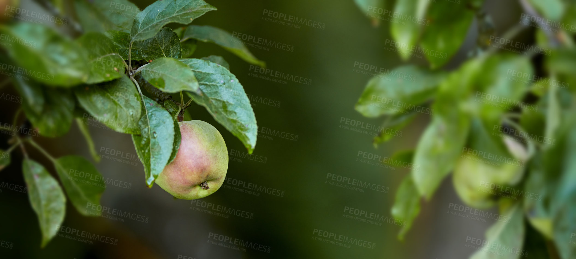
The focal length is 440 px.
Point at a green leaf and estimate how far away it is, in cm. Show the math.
Location: (224, 99)
Endpoints: (194, 58), (255, 146)
Apparent span = sqrt((255 - 194)**2 + (146 - 58)**2) = 107 px
True span ~ 8.0 cm
Depth = focal length * true span / apparent span = 440 * 8.0 / 107 = 32.9 cm
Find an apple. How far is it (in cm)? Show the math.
Location: (196, 162)
Endpoints: (181, 198), (211, 125)
Apparent span = sqrt((211 - 181)**2 + (198 - 125)**2) = 79 px
True span ~ 6.4 cm
Depth = focal length * true span / apparent span = 440 * 6.4 / 79 = 35.6 cm
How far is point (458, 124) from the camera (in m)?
0.28
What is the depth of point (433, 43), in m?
0.30
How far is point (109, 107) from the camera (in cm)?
31.0
